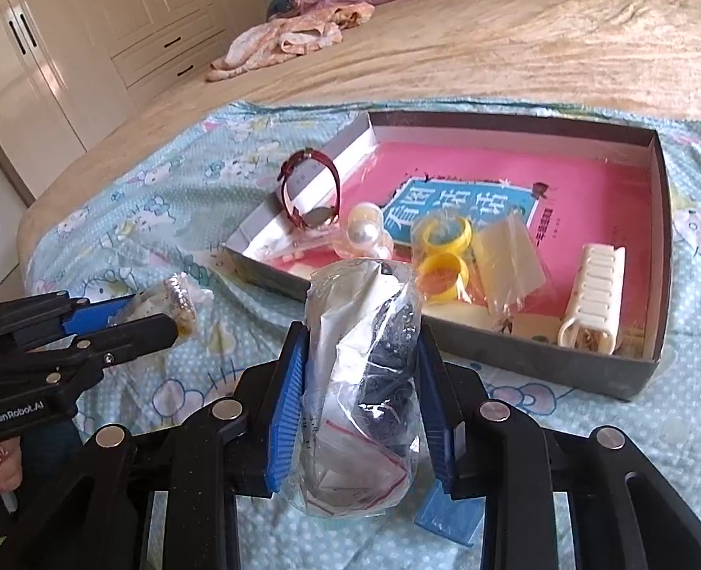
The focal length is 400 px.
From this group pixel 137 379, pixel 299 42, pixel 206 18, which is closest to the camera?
pixel 137 379

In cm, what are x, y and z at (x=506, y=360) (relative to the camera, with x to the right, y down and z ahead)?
(8.0, 4.0, 18.9)

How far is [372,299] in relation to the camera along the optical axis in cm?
10.7

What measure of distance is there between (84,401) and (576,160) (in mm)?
488

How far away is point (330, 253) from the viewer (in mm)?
309

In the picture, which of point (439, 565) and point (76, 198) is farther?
point (76, 198)

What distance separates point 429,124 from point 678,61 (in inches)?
18.15

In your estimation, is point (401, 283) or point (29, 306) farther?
point (29, 306)

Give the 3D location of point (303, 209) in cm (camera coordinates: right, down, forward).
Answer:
(-4.3, -6.9, 35.8)

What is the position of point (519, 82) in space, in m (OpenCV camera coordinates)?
(0.223, -0.260, 0.433)

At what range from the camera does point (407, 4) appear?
106.8cm

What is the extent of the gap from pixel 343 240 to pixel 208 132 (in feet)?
1.564

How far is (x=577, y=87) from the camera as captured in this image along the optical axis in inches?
15.05

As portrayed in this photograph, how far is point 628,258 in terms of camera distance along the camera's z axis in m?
0.213

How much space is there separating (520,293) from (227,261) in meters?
0.254

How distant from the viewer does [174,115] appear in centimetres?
86.5

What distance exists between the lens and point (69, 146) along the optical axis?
164.8cm

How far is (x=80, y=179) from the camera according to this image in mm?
793

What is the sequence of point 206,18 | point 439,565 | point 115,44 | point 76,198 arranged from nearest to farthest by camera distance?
point 439,565
point 76,198
point 115,44
point 206,18

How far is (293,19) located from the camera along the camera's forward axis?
39.48 inches

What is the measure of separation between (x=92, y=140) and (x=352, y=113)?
1982 mm

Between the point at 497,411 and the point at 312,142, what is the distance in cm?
44.0

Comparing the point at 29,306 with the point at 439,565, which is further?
the point at 29,306
